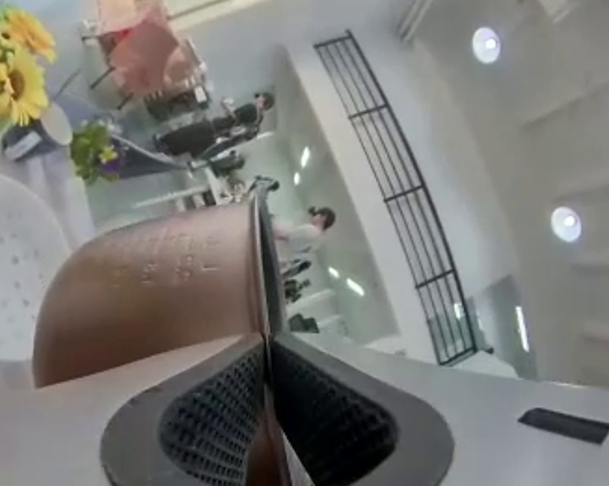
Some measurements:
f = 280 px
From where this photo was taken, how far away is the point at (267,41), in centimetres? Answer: 381.4 centimetres
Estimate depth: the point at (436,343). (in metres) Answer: 4.987 metres
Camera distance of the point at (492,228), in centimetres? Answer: 478.7 centimetres
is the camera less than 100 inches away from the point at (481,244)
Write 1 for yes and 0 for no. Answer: 0
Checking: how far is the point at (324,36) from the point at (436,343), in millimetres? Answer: 5841 millimetres
